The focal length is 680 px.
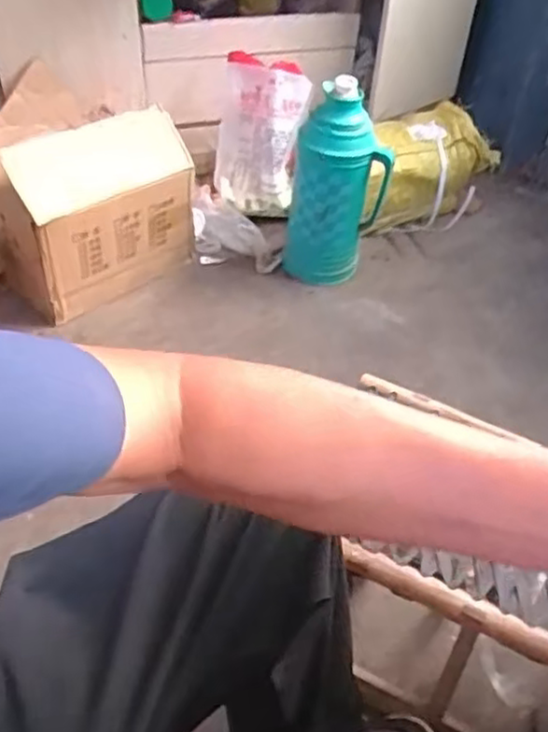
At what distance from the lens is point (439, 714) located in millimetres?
780

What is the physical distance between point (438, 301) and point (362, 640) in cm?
71.8

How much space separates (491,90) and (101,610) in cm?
156.4

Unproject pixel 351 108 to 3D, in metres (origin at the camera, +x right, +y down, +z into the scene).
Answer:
(0.130, -0.428, 1.170)

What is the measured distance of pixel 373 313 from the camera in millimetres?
1348

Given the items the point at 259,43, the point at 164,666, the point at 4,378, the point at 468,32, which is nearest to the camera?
the point at 4,378

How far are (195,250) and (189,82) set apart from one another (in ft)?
1.111

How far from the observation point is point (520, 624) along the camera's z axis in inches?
23.75

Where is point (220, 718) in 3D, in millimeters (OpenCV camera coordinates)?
(-61, 402, 760)

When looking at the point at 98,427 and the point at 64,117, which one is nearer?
the point at 98,427

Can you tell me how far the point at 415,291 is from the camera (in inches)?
53.76

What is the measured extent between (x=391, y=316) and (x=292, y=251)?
9.23 inches

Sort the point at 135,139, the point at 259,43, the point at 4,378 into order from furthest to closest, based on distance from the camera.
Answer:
the point at 259,43, the point at 135,139, the point at 4,378

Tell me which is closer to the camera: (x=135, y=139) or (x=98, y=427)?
(x=98, y=427)

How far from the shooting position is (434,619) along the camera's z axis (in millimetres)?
862

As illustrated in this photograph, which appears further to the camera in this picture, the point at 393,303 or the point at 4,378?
the point at 393,303

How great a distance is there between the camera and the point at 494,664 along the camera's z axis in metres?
0.794

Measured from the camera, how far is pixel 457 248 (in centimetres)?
151.6

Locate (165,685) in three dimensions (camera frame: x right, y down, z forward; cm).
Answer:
(-7.2, 21.3, 44.5)

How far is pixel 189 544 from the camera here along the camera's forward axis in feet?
1.561

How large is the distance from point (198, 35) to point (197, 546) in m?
1.150

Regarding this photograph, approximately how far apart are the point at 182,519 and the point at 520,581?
1.186ft

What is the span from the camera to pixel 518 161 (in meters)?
1.727
